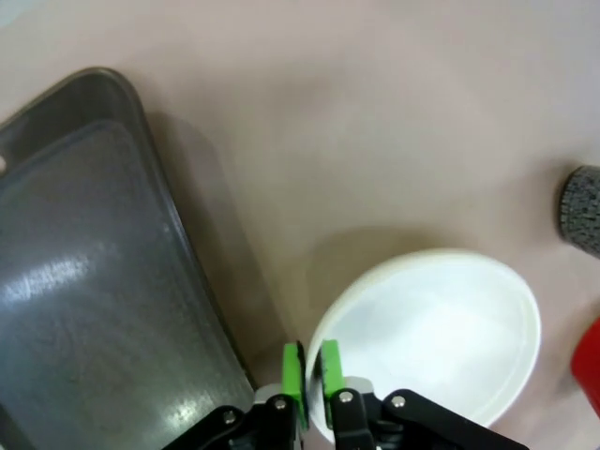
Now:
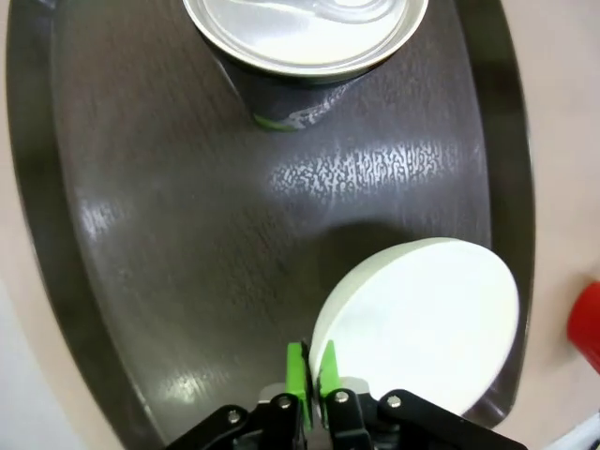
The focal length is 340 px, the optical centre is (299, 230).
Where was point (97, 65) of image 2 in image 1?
out of view
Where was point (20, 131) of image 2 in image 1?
out of view
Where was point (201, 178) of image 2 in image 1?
[42, 395]
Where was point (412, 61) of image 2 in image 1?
[131, 315]
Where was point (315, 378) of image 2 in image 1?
on the gripper
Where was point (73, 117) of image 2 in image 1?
out of view
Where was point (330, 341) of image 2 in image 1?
on the gripper
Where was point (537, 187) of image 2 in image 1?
hidden
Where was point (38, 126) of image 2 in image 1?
out of view
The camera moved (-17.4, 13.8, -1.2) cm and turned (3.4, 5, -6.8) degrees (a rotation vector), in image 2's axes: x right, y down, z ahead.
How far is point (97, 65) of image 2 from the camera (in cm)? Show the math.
In image 1: out of view, so can't triangulate
Depth ≈ 15.1 cm
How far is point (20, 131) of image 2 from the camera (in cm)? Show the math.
In image 1: out of view, so can't triangulate
Depth ≈ 13.6 cm
